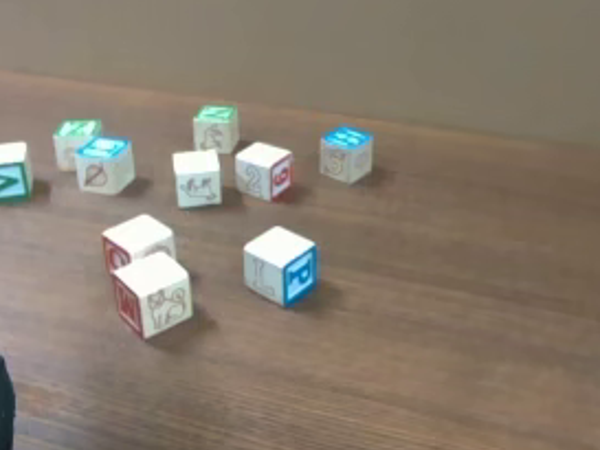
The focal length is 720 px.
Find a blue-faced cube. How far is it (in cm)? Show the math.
Position in the image: (280, 253)
Endpoints: (244, 247), (315, 283)
Apparent span = sqrt((315 - 244)**2 + (283 - 247)**2) = 80 px
Real span ~ 4.5 cm
Distance = focal length * real span / apparent span = 720 * 4.5 / 80 = 40.5 cm
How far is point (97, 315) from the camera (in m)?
0.389
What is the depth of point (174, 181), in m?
0.531
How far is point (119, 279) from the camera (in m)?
0.375
